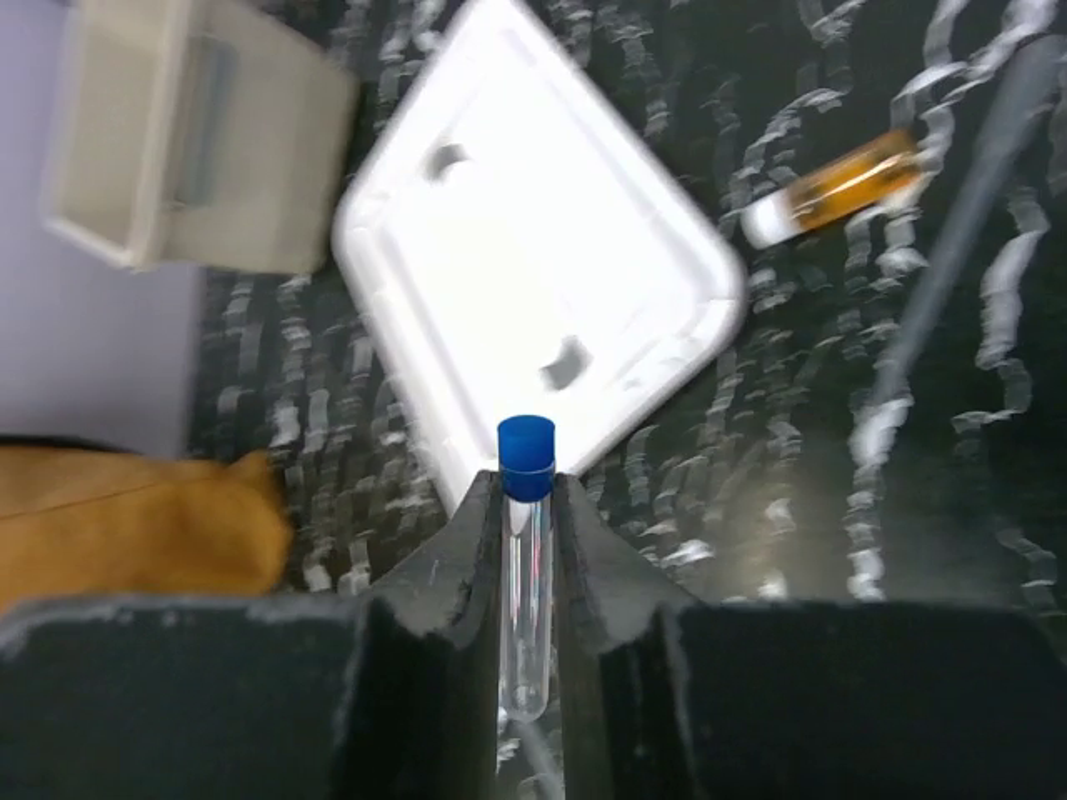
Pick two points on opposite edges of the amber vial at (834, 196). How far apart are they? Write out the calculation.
Real span ≈ 2.1 cm
Edges: (820, 171), (844, 215)
Span in pixels = √((844 - 820)² + (215 - 171)²) = 50 px
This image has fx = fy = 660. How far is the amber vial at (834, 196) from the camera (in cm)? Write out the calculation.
Depth = focal length · real span / span in pixels = 660 · 2.1 / 50 = 27.7 cm
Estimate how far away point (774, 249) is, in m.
0.293
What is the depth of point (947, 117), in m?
0.250
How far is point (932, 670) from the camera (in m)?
0.032
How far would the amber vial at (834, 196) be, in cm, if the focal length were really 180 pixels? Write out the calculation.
Depth = focal length · real span / span in pixels = 180 · 2.1 / 50 = 7.6 cm
